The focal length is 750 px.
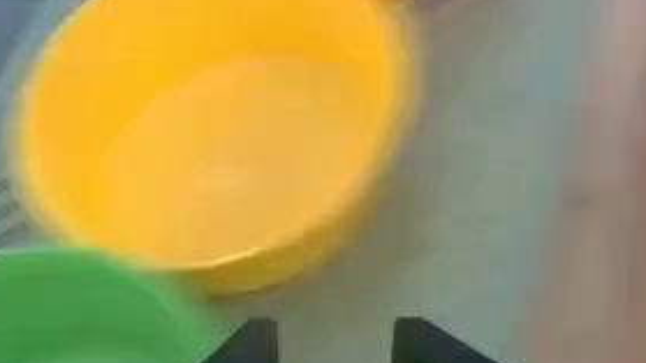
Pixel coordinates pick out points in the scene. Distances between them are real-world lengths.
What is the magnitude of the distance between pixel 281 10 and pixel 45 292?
0.405ft

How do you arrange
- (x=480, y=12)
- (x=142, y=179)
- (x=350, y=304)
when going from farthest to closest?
(x=480, y=12) → (x=350, y=304) → (x=142, y=179)

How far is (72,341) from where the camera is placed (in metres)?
0.22

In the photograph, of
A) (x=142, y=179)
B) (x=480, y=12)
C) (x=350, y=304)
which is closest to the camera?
(x=142, y=179)

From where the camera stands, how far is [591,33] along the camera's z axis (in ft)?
1.43

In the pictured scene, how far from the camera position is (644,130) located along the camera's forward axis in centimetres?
39.7

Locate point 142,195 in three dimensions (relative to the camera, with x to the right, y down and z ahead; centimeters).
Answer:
(-6.2, 0.5, 25.3)

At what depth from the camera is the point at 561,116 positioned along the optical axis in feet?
1.34

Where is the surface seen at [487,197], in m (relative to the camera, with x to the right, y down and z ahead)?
(0.083, 0.009, 0.391)

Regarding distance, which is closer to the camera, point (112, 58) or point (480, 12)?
point (112, 58)

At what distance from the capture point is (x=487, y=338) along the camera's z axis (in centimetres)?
35.3

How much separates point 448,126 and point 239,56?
0.578 feet

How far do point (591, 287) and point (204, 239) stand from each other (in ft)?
0.67

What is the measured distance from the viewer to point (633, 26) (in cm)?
43.3

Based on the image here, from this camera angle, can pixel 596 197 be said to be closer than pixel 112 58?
No

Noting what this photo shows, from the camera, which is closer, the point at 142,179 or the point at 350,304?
the point at 142,179

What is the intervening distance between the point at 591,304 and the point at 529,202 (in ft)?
0.20

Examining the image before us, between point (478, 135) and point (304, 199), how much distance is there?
19.8 cm

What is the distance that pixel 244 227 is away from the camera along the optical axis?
0.24 metres

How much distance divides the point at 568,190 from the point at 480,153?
49 millimetres

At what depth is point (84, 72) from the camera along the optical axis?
25.5 cm

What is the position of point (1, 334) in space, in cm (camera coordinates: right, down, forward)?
(-9.7, 4.6, 21.8)

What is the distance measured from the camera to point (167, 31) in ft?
0.88
